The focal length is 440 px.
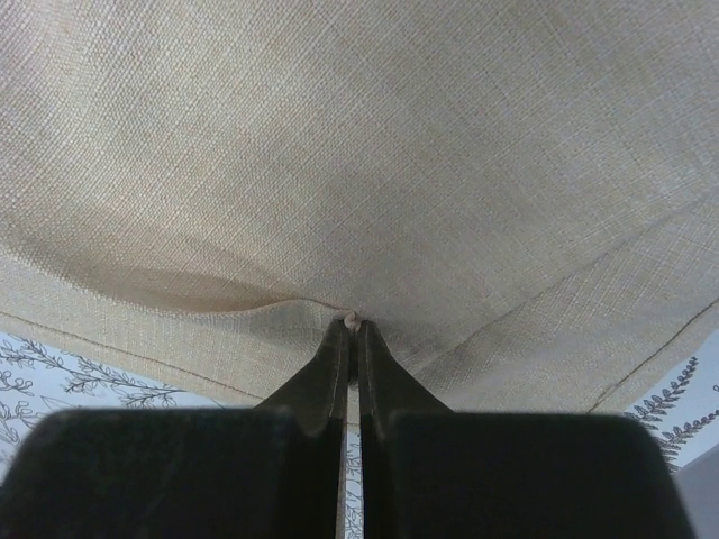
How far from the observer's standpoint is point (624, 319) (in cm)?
13.5

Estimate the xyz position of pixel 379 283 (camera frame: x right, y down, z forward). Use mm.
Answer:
(6, 3, 139)

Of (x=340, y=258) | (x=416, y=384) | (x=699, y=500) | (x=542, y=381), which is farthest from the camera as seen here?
(x=699, y=500)

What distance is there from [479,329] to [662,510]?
0.386 feet

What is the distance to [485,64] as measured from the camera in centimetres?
10.2

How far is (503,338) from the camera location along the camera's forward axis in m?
0.146

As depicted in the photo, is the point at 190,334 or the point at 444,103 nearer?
the point at 444,103

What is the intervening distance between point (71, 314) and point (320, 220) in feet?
0.355

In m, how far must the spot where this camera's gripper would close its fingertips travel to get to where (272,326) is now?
0.029

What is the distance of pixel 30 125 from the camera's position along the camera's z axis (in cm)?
12.2

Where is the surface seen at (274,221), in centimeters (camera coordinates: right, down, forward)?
(-2.5, -1.6, 13.1)

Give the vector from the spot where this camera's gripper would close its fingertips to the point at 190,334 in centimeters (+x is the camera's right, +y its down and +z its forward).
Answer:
(-6.1, 0.3, 1.3)

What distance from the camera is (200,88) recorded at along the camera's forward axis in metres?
0.112

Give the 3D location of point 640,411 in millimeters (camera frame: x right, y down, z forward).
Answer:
(101, 49, 157)

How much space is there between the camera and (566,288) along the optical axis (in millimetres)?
132

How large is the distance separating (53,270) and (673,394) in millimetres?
217

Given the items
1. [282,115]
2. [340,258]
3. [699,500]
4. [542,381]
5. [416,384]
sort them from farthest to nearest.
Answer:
[699,500] > [542,381] > [340,258] > [282,115] > [416,384]

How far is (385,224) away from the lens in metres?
0.127

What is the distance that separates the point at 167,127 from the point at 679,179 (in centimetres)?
13.3

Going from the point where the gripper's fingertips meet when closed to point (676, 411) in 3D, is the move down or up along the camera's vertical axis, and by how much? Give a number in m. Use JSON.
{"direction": "down", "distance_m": 0.030}

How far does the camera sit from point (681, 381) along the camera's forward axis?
148 mm

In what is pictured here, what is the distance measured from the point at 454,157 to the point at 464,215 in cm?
1.7

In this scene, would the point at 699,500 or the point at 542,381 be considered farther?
the point at 699,500

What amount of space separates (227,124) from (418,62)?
0.168ft

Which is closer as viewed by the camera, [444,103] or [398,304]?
[444,103]

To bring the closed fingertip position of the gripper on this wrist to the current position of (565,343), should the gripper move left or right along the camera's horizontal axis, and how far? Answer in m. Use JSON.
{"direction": "right", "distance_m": 0.068}

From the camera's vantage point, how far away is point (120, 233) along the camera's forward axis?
14.1cm
